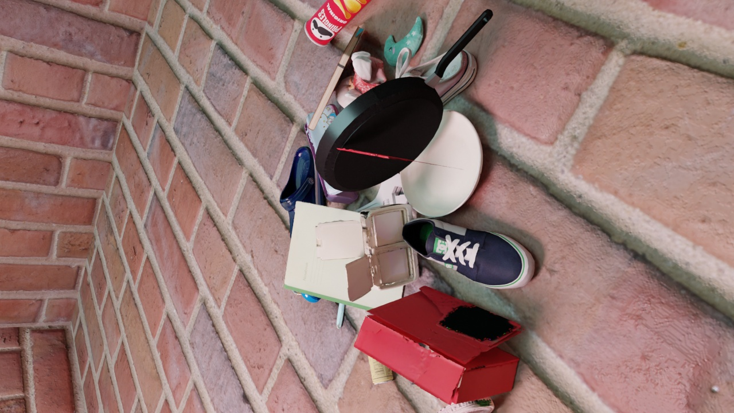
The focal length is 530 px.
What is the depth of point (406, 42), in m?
0.996
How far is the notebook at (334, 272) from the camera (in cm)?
101.3
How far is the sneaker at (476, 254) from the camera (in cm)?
82.4
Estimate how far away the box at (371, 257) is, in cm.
87.8
